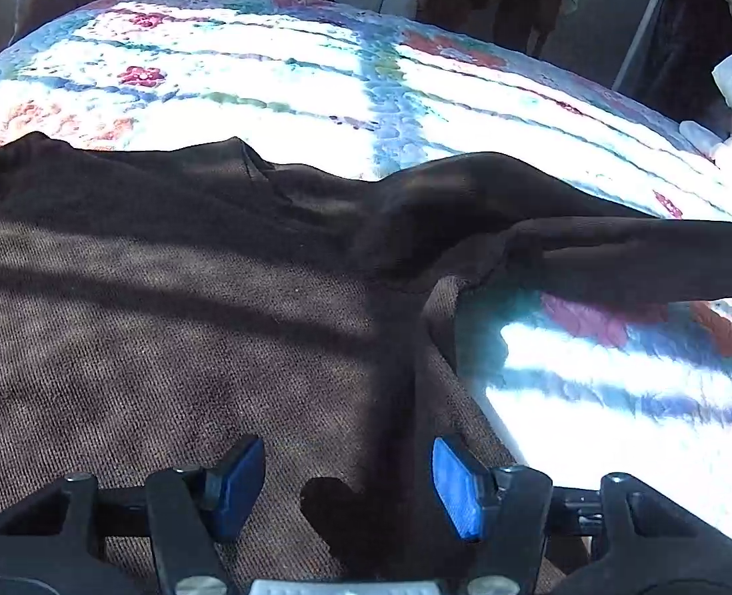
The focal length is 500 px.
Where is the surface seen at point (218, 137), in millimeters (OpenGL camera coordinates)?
(-108, 121, -347)

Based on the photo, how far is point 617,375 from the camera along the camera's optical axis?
0.268 metres

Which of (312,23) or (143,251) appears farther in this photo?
(312,23)

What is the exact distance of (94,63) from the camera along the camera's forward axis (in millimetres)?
415

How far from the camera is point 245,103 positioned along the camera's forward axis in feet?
1.304

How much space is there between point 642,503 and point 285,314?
0.591 feet

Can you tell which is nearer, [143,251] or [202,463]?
[202,463]

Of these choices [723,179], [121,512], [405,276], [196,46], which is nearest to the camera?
[121,512]

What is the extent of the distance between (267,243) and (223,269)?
32 mm

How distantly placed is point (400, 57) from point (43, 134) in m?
0.457

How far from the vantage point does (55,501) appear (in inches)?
2.91

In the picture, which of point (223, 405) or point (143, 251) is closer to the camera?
point (223, 405)

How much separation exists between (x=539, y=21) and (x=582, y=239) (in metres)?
1.029

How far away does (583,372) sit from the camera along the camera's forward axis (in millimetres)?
262

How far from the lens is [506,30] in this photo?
1.055 m

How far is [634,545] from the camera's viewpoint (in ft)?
0.202

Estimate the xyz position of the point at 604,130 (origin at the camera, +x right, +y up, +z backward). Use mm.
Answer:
(327, 232, -602)

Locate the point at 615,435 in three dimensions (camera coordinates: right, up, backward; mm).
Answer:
(134, -72, -236)

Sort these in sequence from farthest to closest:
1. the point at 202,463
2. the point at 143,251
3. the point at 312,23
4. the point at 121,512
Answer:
1. the point at 312,23
2. the point at 143,251
3. the point at 202,463
4. the point at 121,512

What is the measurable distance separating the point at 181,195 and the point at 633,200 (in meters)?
0.432

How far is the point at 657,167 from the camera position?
1.887ft

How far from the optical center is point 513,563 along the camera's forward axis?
0.062m

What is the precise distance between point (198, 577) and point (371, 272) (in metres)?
0.217
